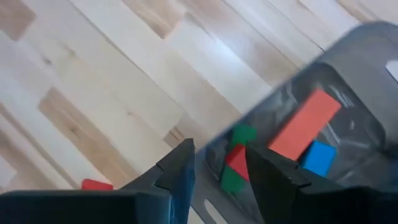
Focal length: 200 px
Estimate the camera's range to the red bar at column 306, row 123. Give it in centimeters. A rough figure will do. Write numbers in words.
twenty centimetres

Estimate the camera's range to the grey bin at column 348, row 69. Give it in centimeters. A rough figure will do. Write numbers in words.
twenty-one centimetres

Estimate the camera's range to the spot at pixel column 110, row 73. Give it in centimeters. A rough figure will do. Write numbers in words.
twenty-five centimetres

Estimate the camera's range to the spot at pixel column 82, row 82. Give it in centimeters. A rough figure will do. Write numbers in words.
twenty-five centimetres

Estimate the camera's range to the spot at pixel column 197, row 133. Give it in centimeters. A rough figure will do. Write numbers in words.
twenty-four centimetres

Estimate the camera's range to the spot at pixel column 370, row 140. Give it in centimeters. A rough figure will do. Write numbers in words.
twenty-one centimetres

I want to know how far the spot at pixel column 313, row 45 is from the camera. Give it in centimeters. A rough figure will do. Write numbers in words.
twenty-two centimetres

